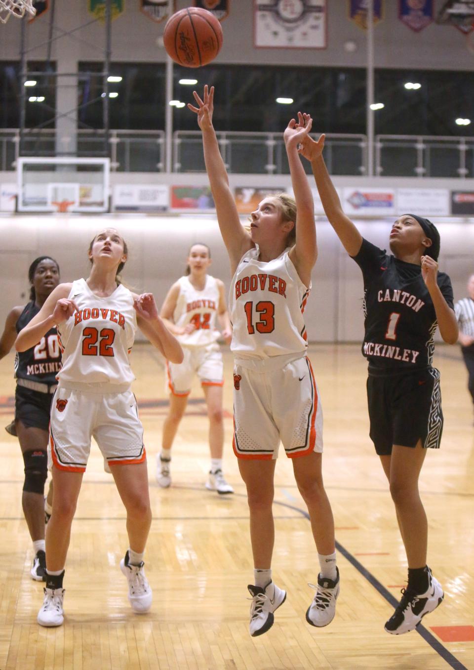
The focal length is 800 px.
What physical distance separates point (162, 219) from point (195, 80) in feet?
13.6

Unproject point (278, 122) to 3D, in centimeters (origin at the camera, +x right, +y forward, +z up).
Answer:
(118, 2280, 609)

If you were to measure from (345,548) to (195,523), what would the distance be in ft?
3.65

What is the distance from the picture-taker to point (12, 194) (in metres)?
20.4

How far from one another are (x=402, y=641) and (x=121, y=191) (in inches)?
714

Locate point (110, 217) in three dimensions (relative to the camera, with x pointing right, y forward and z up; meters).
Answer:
(-3.48, 21.89, 3.24)

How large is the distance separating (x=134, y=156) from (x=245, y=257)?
58.4 ft

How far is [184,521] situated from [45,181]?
13.6m

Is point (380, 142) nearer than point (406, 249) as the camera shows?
No

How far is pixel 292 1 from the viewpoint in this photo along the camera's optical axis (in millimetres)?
20562

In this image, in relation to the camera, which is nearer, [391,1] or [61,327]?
[61,327]

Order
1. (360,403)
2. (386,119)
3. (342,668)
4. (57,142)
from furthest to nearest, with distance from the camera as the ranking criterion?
1. (386,119)
2. (57,142)
3. (360,403)
4. (342,668)

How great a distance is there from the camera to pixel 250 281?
11.2ft

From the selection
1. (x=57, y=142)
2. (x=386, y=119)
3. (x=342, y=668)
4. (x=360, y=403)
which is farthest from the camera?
(x=386, y=119)

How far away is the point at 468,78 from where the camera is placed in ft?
77.1

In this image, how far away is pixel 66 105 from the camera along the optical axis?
2105 cm

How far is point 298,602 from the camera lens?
404 centimetres

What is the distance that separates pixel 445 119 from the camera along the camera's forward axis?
23.3 m

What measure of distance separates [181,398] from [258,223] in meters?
3.38

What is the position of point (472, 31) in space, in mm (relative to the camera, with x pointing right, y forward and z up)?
(6733, 22781, 8682)

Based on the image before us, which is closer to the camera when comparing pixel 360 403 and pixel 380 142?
pixel 360 403

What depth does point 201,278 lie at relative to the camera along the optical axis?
6.91 meters

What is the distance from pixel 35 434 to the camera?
444 centimetres
